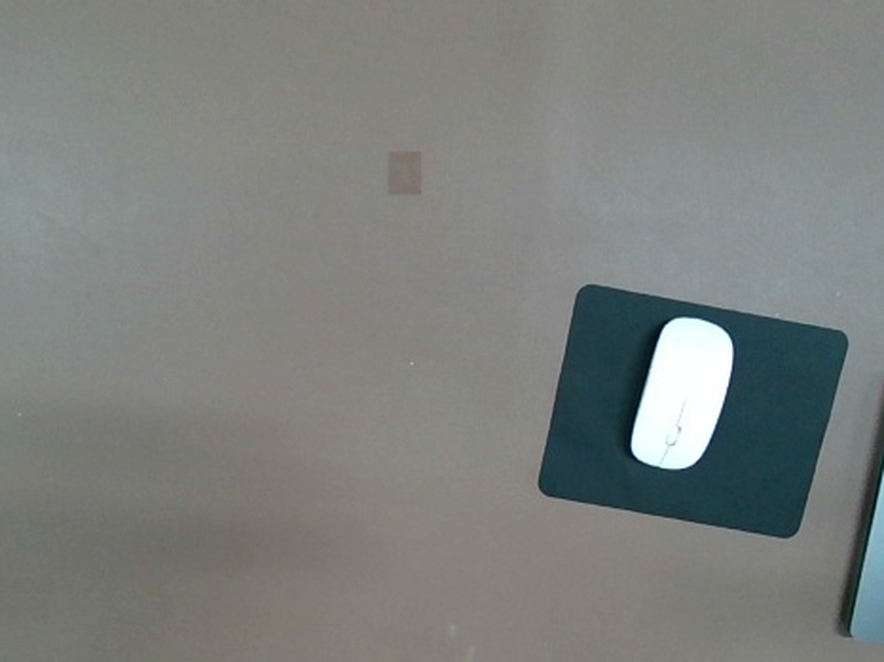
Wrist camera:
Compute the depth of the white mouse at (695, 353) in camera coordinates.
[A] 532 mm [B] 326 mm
A
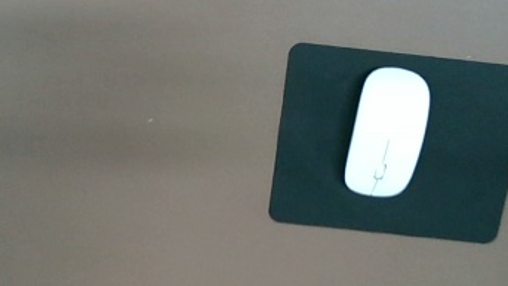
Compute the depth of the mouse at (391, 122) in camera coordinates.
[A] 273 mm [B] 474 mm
B
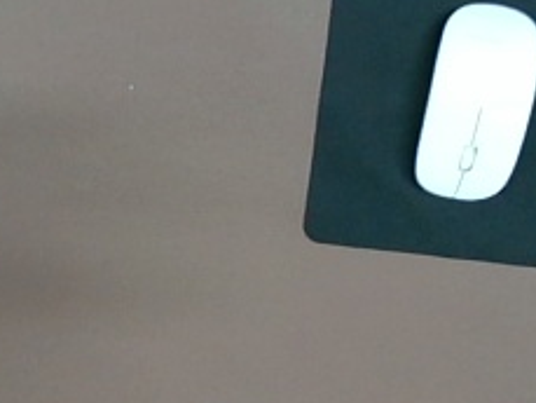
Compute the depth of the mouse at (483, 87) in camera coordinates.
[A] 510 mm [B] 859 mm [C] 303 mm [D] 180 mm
A
